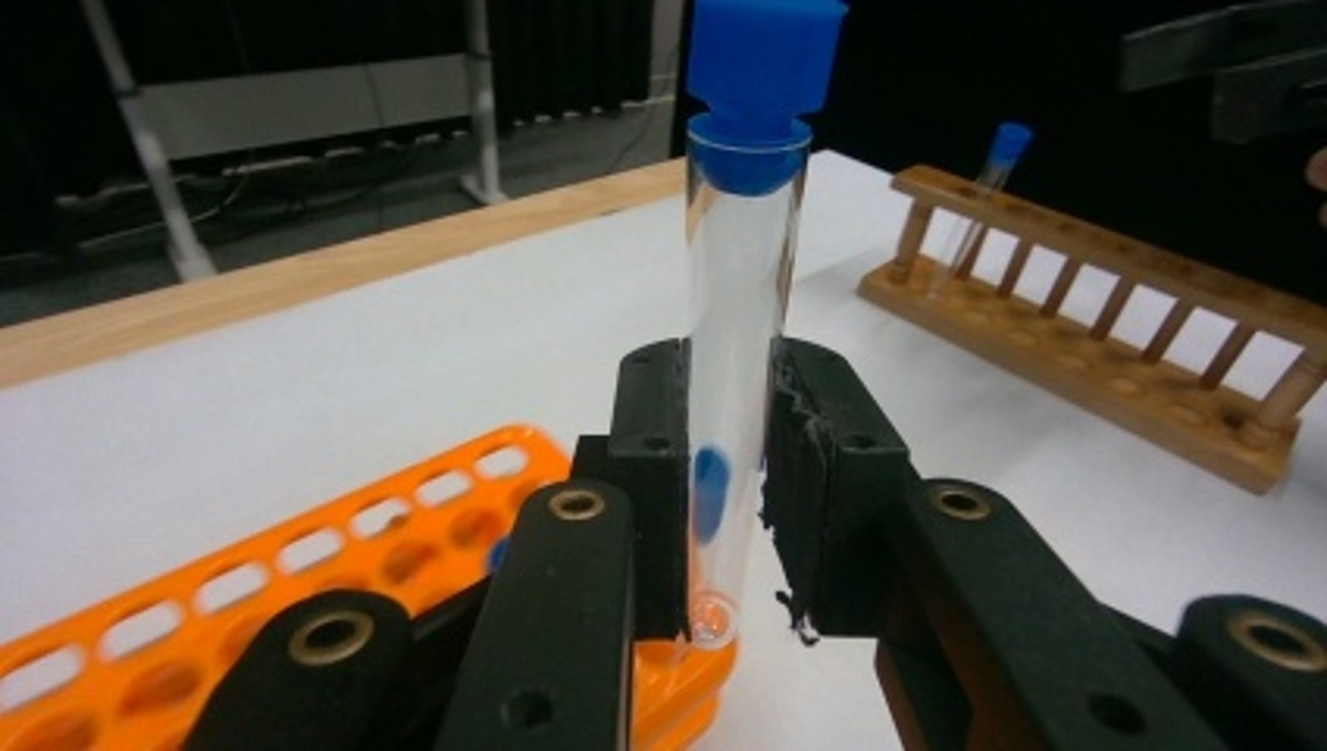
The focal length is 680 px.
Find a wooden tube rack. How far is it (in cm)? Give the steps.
Pixel: (1228, 430)
Endpoints: (1065, 397), (1124, 238)
Apparent size = sqrt((1124 - 1065)^2 + (397 - 238)^2) = 170 px
Real size ≈ 9.0 cm
Depth = focal length * real size / apparent size = 680 * 9.0 / 170 = 36.0 cm
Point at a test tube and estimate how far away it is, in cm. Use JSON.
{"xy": [1012, 132], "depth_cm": 36.6}
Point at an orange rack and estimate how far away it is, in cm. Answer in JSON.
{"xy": [107, 680], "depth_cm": 17.4}
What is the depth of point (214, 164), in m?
1.846
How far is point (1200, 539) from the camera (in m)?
0.311
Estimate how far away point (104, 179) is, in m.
1.719
